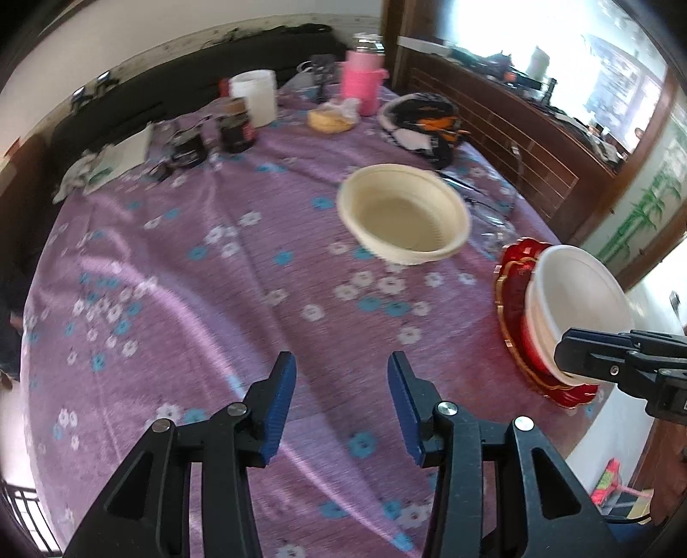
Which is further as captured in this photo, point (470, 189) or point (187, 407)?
point (470, 189)

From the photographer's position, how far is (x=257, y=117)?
408mm

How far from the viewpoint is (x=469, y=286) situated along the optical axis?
27.5 centimetres

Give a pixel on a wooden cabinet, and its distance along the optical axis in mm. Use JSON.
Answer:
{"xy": [517, 138], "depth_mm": 692}

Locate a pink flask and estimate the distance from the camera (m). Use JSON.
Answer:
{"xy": [363, 81], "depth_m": 0.394}

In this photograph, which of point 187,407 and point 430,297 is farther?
point 430,297

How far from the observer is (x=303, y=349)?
0.229 metres

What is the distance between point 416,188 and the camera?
1.019ft

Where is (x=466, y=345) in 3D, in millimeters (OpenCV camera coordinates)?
(123, 57, 239)

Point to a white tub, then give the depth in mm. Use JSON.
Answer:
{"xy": [255, 97], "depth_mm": 369}

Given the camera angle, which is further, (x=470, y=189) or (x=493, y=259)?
(x=470, y=189)

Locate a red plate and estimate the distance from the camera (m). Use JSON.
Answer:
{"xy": [513, 300], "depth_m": 0.257}

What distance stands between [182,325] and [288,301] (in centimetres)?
11.4

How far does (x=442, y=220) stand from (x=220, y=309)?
0.890 ft

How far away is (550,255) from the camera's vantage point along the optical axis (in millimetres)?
205

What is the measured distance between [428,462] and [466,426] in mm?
16

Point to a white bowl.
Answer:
(576, 304)

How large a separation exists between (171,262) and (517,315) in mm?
403

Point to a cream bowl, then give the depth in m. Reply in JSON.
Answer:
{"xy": [403, 214], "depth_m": 0.316}

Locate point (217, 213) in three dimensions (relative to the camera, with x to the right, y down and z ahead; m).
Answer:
(-0.160, -0.095, 0.300)

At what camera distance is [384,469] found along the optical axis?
0.581 ft

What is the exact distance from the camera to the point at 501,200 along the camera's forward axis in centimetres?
35.2

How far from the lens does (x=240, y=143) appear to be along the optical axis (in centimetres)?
36.7
